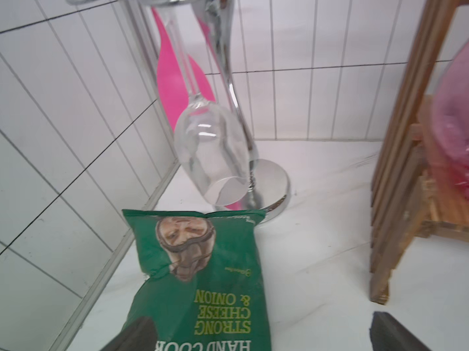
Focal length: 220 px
[INFO] the green crisp bag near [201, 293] lateral offset relative to the gripper (centimeters): left 5.5
[INFO] approach-axis distance from fingertips to the green crisp bag (centimeters): 10.6
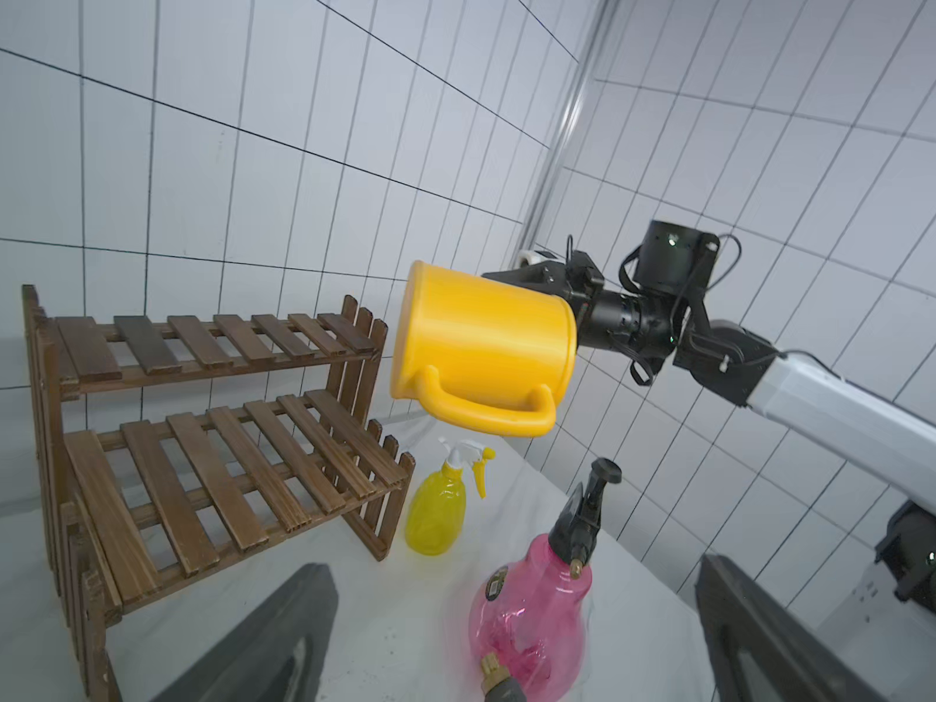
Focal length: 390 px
[INFO] the pink sprayer lateral offset relative to the gripper (centimeters): right 2.9
[INFO] approach-axis distance from fingertips to the pink sprayer (centimeters): 20.9
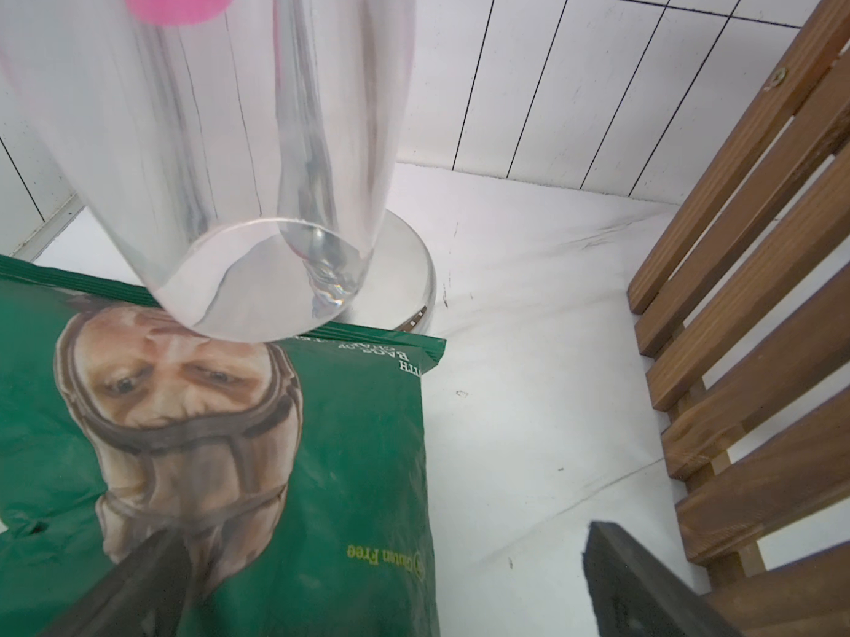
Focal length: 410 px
[INFO] the green crisp bag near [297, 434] lateral offset relative to the gripper (centimeters): left 2.4
[INFO] approach-axis distance from fingertips to the green crisp bag (centimeters): 4.4
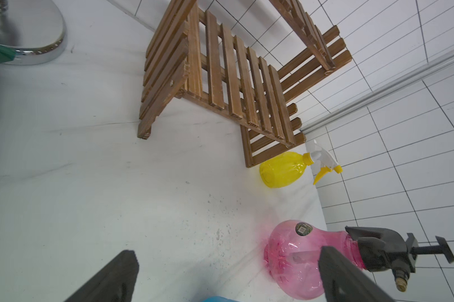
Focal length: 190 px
[INFO] the pink sprayer lateral offset relative to the gripper (centimeters): right 25.1
[INFO] approach-axis distance from fingertips to the pink sprayer (centimeters): 13.9
